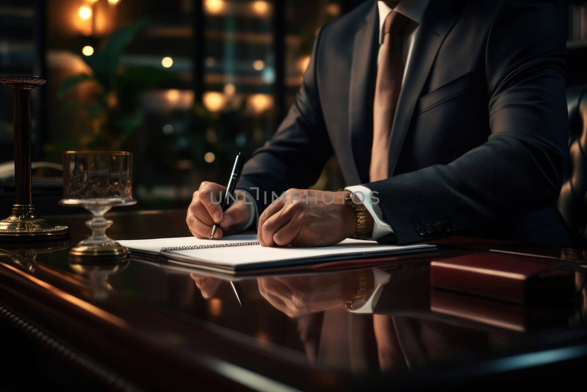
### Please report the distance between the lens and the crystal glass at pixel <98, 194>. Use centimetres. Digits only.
107.1

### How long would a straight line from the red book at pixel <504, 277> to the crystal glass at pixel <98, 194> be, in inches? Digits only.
20.0

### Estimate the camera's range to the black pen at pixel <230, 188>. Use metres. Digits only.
1.309

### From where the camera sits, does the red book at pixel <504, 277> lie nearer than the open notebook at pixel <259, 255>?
yes

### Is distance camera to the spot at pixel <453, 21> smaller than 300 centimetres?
yes

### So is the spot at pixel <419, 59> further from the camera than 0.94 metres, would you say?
yes

